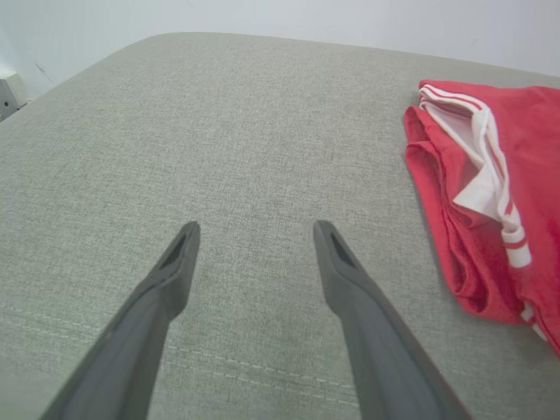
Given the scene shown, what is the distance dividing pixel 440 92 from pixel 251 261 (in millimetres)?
202

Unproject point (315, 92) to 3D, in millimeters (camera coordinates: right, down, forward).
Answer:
(33, -111, 276)

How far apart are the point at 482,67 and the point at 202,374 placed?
0.466 meters

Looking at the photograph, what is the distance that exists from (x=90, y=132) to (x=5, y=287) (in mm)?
137

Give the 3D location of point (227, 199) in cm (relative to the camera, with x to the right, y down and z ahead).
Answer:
(-3.4, -0.7, 18.4)

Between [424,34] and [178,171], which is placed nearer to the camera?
[178,171]

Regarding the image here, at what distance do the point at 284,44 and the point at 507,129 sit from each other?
30.4 cm

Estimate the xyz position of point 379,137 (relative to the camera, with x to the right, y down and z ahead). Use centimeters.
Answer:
(7.8, -5.6, 23.1)

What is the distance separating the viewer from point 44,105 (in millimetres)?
264

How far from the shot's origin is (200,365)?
13.0cm

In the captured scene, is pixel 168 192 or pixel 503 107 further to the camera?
pixel 503 107

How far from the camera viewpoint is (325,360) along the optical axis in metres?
0.135

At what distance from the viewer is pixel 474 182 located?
172mm

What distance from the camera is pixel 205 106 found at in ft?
0.822

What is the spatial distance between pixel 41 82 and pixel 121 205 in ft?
2.858

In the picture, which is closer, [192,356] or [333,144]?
[192,356]

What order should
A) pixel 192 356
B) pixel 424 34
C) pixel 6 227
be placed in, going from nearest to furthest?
pixel 192 356 → pixel 6 227 → pixel 424 34

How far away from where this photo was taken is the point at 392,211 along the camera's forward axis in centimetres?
18.6

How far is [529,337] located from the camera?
0.148 meters

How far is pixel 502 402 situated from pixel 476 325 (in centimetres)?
3.5

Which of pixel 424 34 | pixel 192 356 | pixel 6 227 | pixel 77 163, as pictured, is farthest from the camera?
pixel 424 34

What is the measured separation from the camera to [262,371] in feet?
0.429

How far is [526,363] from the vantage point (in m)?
0.141
